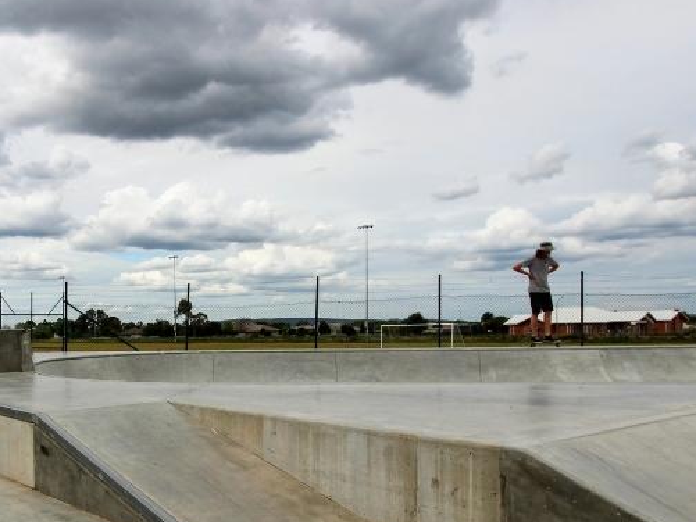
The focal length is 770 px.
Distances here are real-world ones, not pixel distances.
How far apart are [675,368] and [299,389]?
24.8 feet

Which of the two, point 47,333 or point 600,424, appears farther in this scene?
point 47,333

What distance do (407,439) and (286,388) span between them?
4.53 meters

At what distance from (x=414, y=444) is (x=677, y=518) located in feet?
4.71

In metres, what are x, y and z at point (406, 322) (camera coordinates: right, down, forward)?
(1.57, 1.82, 22.24)

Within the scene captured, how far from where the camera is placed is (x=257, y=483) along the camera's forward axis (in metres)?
5.28

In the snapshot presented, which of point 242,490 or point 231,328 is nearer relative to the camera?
point 242,490

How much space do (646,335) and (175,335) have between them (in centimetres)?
1465

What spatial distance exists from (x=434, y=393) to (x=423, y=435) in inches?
137

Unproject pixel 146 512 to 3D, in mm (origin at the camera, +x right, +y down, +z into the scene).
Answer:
(-1278, 1609, 4609)

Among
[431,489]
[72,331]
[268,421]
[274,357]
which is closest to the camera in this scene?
[431,489]

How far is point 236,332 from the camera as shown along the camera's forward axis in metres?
24.4

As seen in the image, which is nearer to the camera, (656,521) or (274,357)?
(656,521)

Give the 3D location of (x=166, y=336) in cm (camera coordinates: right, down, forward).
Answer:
(-550, 228, 2250)

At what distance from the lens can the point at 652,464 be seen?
15.6 feet

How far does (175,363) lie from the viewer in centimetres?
1371

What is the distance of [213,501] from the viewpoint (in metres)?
4.88

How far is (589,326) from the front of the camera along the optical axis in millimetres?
25863

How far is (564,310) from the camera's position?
22618mm

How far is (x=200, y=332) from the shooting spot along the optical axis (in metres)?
24.3

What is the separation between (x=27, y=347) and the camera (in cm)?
1044

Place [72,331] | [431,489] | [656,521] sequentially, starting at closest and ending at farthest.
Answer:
[656,521], [431,489], [72,331]

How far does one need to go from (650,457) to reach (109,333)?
19.4 m
